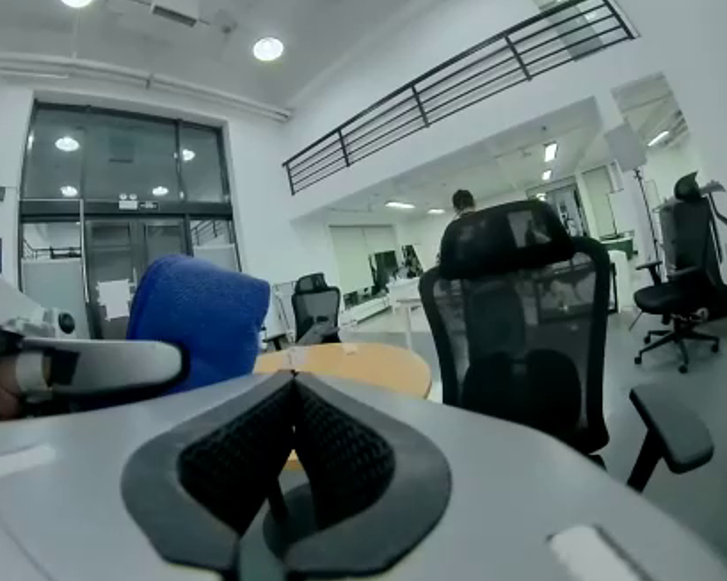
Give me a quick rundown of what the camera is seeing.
It's a bright, white-walled indoor workspace with mesh office chairs, a round wood-toned table and something blue and padded on the left. A railing runs along an upper level, and there are tall glass doors at the left. The dark gripper fingers fill the bottom foreground, and the top of someone's head shows behind a chair.
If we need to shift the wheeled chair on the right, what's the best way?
Roll it gently, don't lift it.
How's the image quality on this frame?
Slightly soft, with wide-angle distortion.
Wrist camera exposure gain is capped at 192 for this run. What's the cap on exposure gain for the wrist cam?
The exposure gain is capped at 192.
Please tell me the depth of the spot at pixel (470,87) as seen from the camera. Use a full sentence.
The distance from the camera to the spot at pixel (470,87) is 3.03 m.
